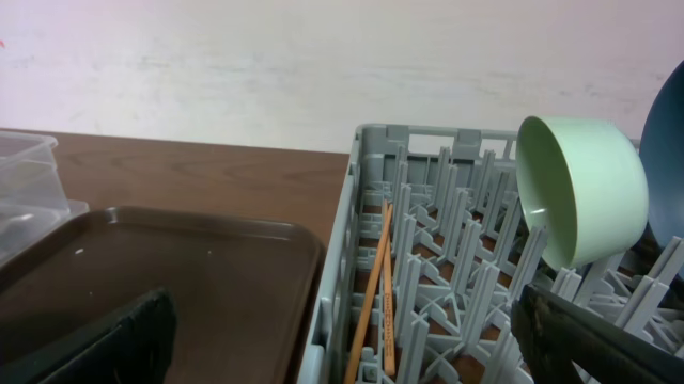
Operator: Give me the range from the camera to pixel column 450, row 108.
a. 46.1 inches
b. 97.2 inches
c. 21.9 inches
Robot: c
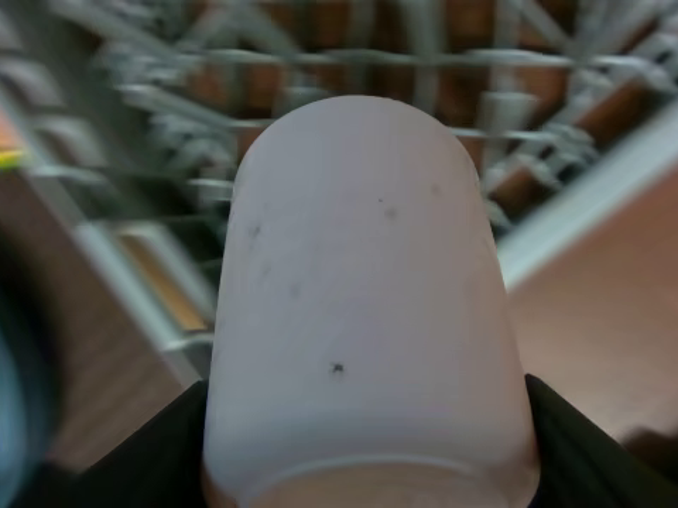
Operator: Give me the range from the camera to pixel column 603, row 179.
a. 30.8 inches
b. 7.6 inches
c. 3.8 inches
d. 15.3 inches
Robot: b
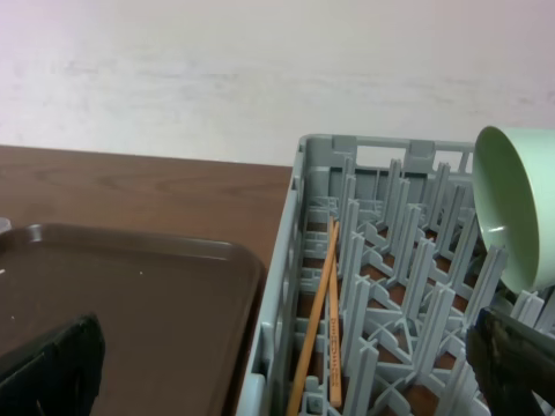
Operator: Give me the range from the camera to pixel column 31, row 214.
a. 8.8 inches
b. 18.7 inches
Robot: b
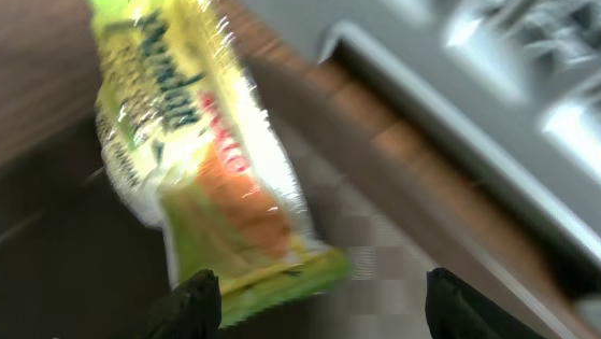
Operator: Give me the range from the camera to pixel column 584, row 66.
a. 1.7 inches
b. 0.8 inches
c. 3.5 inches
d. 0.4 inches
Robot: c
